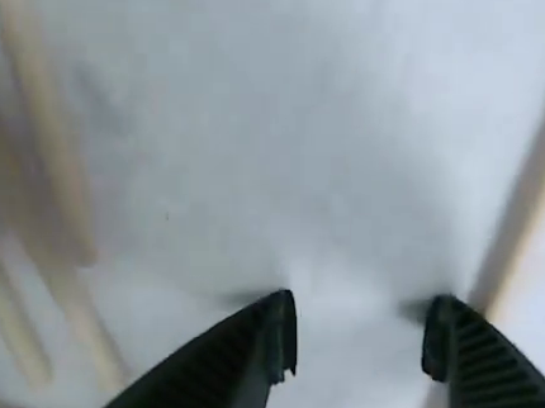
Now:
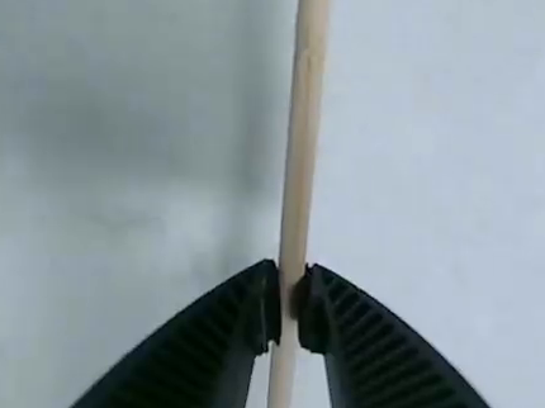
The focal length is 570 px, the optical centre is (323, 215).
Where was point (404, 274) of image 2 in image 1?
out of view
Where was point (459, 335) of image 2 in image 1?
out of view
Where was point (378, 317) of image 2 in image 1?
on the gripper
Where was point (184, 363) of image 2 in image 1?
on the gripper
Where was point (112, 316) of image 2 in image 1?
out of view
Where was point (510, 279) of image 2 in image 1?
out of view
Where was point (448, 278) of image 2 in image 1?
out of view
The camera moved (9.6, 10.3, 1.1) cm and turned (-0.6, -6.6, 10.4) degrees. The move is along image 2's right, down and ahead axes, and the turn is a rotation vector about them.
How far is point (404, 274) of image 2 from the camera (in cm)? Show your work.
Same point in image 1: out of view, so can't triangulate
Depth by eye ≈ 15.9 cm
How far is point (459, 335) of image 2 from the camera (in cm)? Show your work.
Same point in image 1: out of view, so can't triangulate
Depth by eye ≈ 16.6 cm
